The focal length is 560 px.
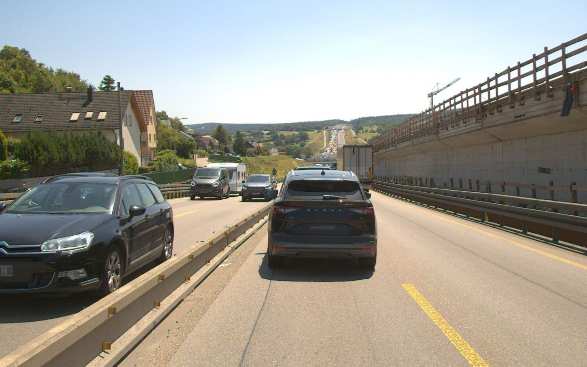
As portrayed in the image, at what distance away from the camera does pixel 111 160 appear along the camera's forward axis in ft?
168

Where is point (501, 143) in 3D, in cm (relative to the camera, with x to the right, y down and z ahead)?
(1070, -196, 2841)

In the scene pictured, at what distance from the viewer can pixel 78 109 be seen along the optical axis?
221ft

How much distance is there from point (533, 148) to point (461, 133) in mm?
8050

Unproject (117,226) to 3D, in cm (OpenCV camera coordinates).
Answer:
(-234, 54, 757)

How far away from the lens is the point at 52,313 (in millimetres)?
6511

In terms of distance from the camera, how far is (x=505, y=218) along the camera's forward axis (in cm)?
1903

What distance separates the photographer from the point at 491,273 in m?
8.89

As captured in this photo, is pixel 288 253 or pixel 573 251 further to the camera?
pixel 573 251

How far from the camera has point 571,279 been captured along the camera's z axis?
329 inches

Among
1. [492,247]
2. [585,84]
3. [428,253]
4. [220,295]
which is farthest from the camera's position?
[585,84]

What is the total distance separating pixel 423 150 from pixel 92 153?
91.7 feet

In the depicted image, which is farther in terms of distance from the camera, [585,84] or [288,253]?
[585,84]

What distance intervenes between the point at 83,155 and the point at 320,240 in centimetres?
4071

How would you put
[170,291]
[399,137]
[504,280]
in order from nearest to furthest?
[170,291], [504,280], [399,137]

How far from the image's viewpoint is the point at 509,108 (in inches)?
960

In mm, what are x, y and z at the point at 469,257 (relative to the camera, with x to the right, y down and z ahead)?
(3389, 1350, 10695)

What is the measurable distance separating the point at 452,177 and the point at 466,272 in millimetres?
25351

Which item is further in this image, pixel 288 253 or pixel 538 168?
pixel 538 168

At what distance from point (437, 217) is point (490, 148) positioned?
1151 centimetres

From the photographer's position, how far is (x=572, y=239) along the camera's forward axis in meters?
14.3

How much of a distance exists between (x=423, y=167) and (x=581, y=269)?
133 feet

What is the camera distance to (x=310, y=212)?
8.41 meters
